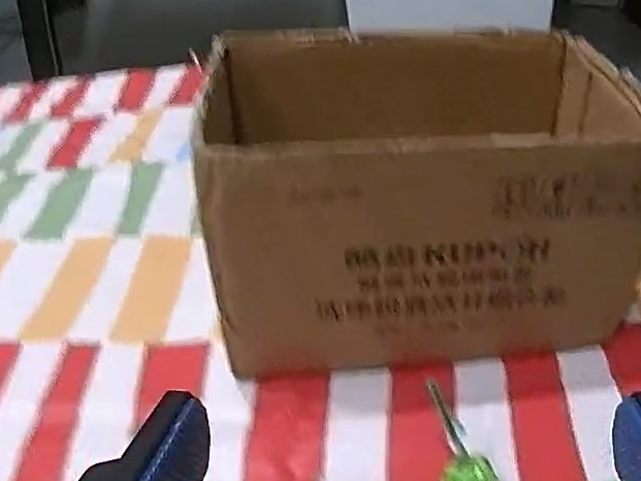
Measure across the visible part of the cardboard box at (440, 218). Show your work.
Real size ≈ 19.9 cm
Opposite edges: (425, 34), (452, 359)
Size in the image = √((452 − 425)² + (359 − 34)²) = 326 px
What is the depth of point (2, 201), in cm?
47.9
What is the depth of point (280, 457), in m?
0.31
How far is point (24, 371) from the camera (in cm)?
33.6
